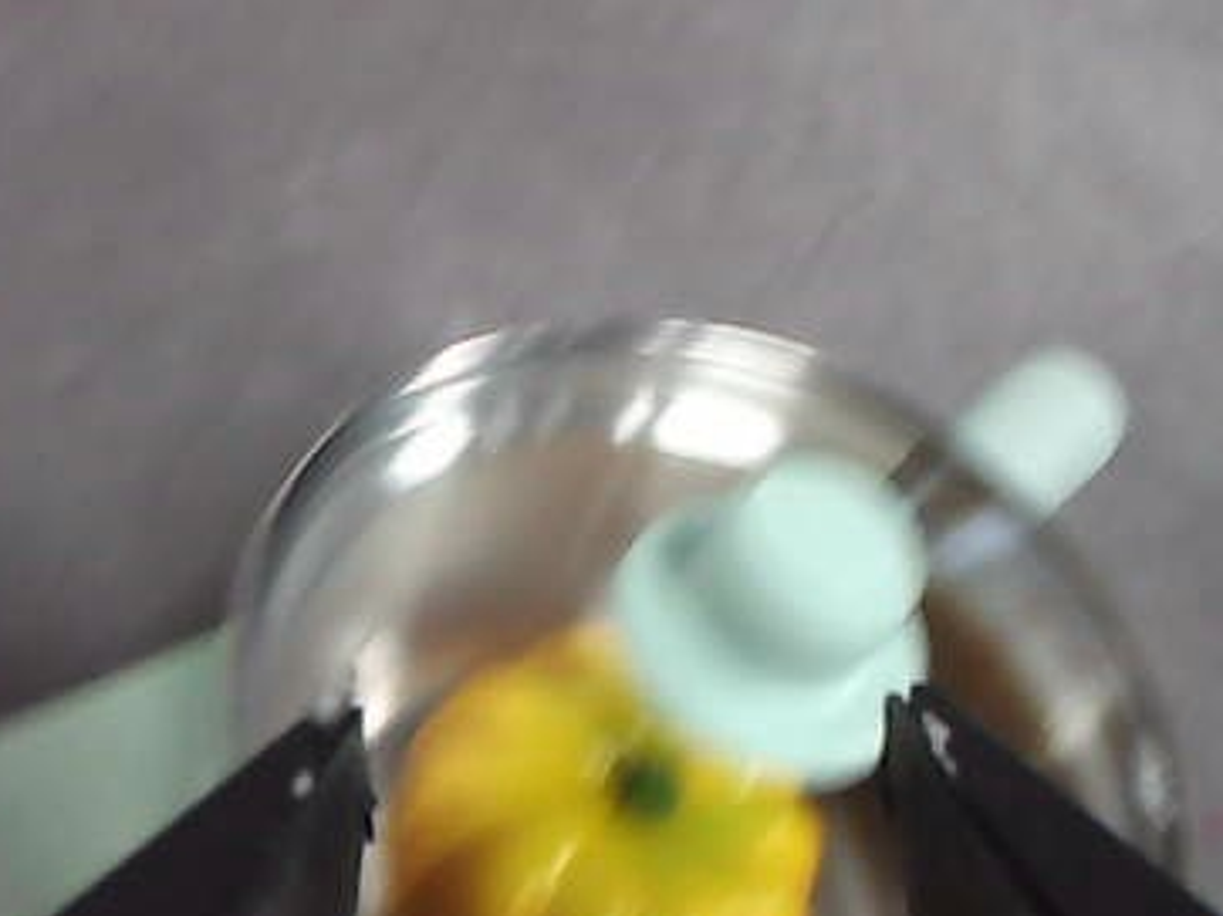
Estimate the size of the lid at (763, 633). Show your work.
True span ≈ 4.6 cm
Edge pixels: (709, 742), (848, 464)
Span in the image = √((848 - 709)² + (742 - 464)²) = 311 px
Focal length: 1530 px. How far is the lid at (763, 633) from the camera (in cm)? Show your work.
Distance = focal length × true span / span in the image = 1530 × 4.6 / 311 = 22.6 cm
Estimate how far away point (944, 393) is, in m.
0.528
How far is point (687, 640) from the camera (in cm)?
22.8
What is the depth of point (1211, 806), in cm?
44.2
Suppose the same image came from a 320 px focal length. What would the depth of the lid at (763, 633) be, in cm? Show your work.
Distance = focal length × true span / span in the image = 320 × 4.6 / 311 = 4.7 cm
